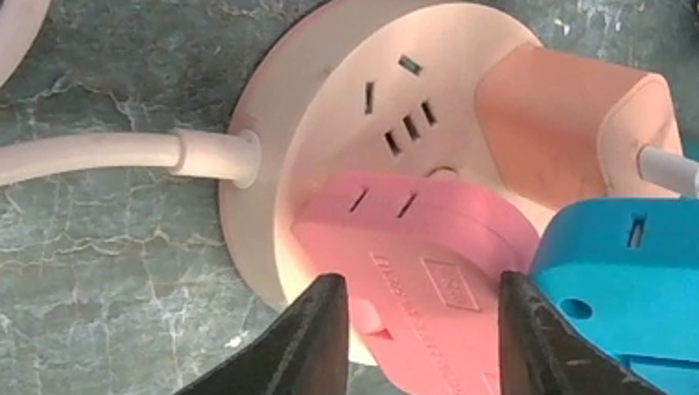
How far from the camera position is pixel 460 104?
203 millimetres

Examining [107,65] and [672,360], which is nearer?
[672,360]

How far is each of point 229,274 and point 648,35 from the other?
19.3 centimetres

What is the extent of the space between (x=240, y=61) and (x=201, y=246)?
0.05 meters

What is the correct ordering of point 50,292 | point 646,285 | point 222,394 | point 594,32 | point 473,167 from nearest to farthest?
point 222,394 → point 646,285 → point 50,292 → point 473,167 → point 594,32

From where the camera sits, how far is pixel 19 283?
182 mm

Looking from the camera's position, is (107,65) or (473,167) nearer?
(107,65)

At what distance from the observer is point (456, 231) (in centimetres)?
15.6

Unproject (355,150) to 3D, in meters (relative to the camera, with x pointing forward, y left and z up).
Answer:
(0.190, -0.002, 0.011)

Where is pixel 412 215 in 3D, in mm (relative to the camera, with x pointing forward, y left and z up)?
(164, -13, -4)

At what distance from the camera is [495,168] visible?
213mm

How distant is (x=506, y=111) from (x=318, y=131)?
0.159ft

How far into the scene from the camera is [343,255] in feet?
0.60

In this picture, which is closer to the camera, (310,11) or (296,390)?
(296,390)

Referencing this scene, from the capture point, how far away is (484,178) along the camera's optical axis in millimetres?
212

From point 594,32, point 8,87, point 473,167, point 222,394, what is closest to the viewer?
point 222,394

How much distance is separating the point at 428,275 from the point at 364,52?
0.06 m

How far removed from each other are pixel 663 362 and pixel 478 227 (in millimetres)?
42

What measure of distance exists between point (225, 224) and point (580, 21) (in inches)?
5.84

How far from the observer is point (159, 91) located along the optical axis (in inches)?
7.35

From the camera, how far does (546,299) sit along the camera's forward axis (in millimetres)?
124

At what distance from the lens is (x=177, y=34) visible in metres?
0.18

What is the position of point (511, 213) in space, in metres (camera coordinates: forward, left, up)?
(0.159, -0.033, -0.003)
